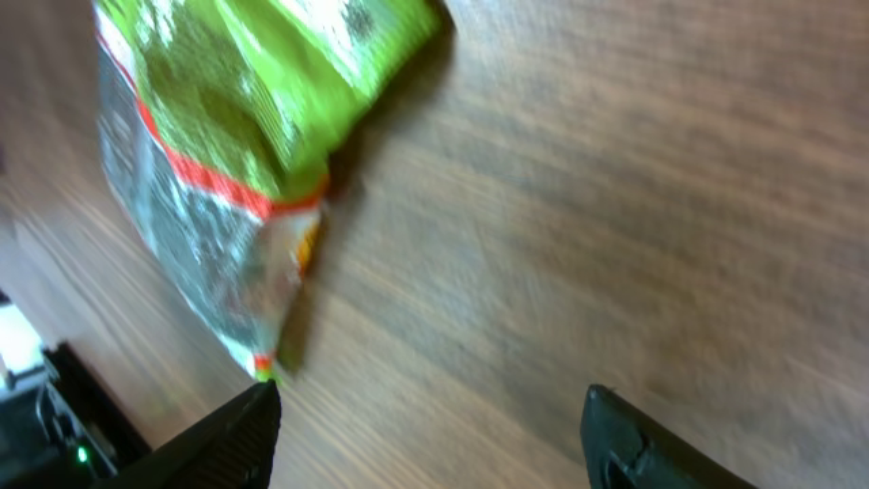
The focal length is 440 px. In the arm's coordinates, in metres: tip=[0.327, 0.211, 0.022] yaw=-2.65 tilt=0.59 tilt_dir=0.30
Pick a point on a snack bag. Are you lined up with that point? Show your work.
Snack bag: pixel (242, 80)
Going straight down, the gripper lands at: (500, 335)
Error right in the image ≈ -0.068 m
Error up in the image ≈ 0.067 m
Image right, in the arm's axes = (cos(yaw), sin(yaw)) = (cos(-2.65), sin(-2.65)) = (-0.882, -0.472)
Image up, in the arm's axes = (-sin(yaw), cos(yaw)) = (0.472, -0.882)
Move = error right · image right + error up · image up = -0.068 · (-0.882, -0.472) + 0.067 · (0.472, -0.882) = (0.092, -0.027) m
Target = tip + move = (0.327, 0.211) + (0.092, -0.027) = (0.419, 0.184) m
Length of the move = √(0.092² + (-0.027)²) = 0.096 m
Lined up (within 0.02 m)? 0.096 ≥ 0.02, so no
